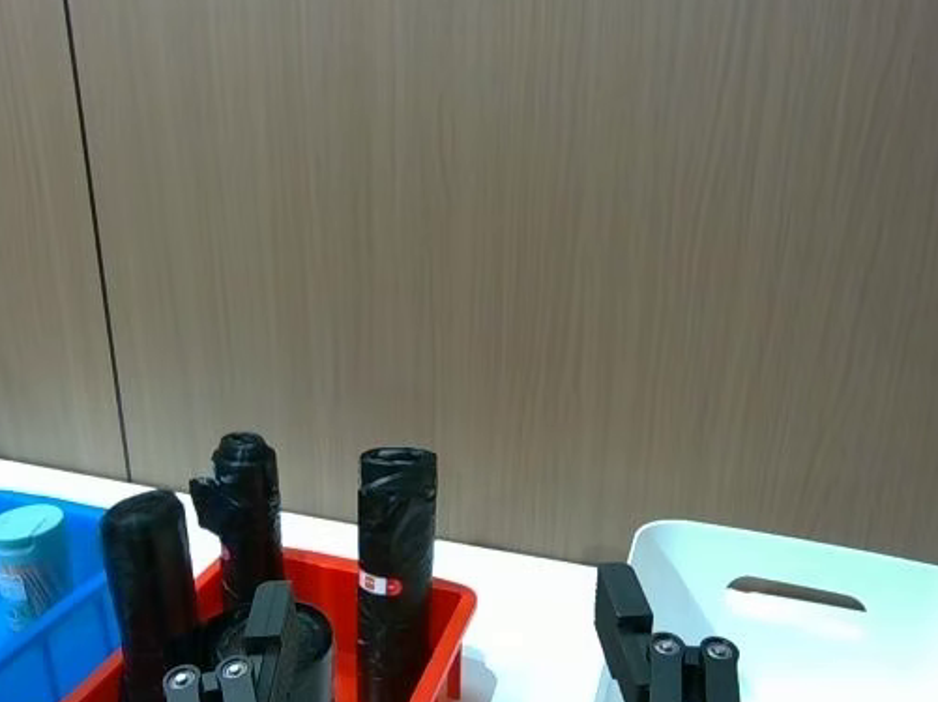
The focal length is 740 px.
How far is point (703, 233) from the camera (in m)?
0.51
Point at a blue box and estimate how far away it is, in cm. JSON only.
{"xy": [2, 676], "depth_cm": 39.8}
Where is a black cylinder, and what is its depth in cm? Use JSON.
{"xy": [397, 495], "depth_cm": 41.4}
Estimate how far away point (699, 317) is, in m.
0.53
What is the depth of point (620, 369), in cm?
56.0
